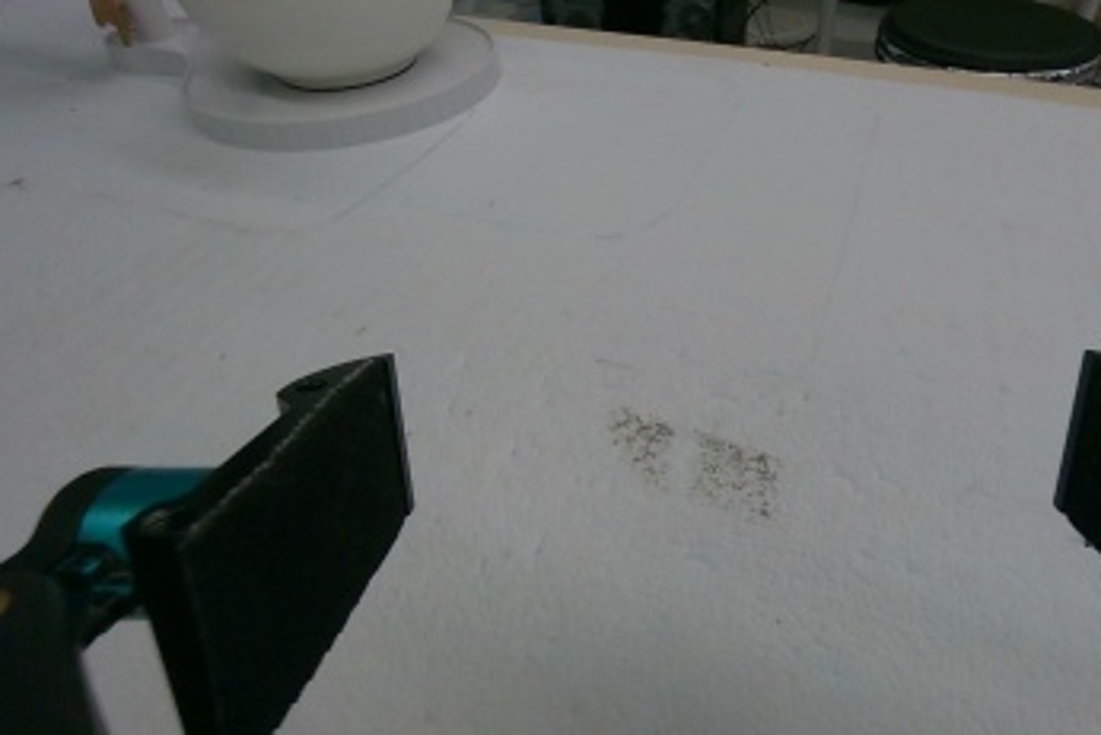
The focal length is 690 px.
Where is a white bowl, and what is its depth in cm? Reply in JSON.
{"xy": [332, 27], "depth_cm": 31.9}
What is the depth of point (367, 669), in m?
0.150
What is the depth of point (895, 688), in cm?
14.6
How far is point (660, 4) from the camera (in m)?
1.775
